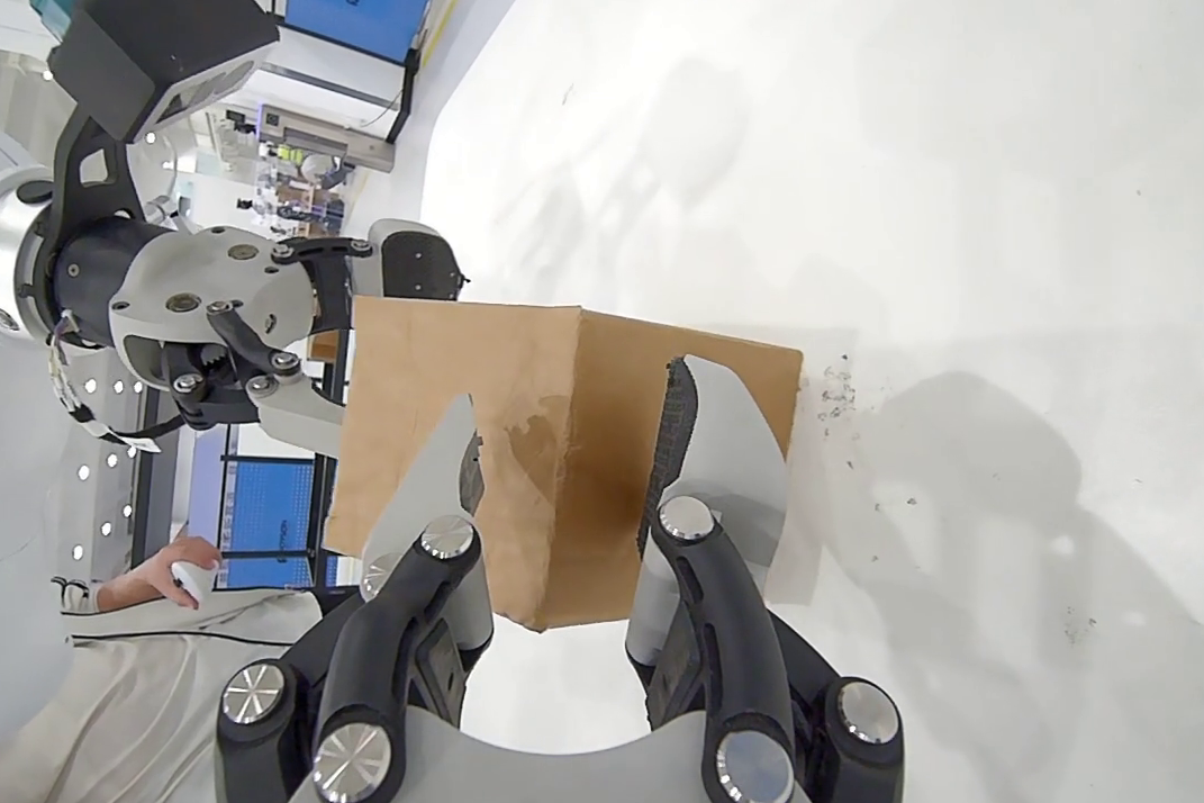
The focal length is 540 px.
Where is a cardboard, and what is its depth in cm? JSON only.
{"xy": [566, 388], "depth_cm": 12.5}
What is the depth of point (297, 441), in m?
0.20
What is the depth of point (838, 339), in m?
0.16
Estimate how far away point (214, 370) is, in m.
0.21
